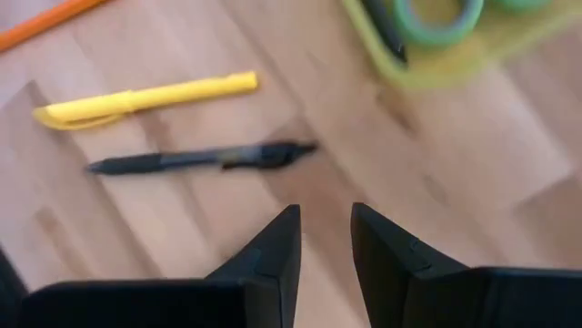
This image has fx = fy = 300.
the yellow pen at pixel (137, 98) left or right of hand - left
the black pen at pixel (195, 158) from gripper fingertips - 9.6cm
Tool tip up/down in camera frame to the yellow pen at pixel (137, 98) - up
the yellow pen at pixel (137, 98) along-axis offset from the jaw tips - 8.0cm
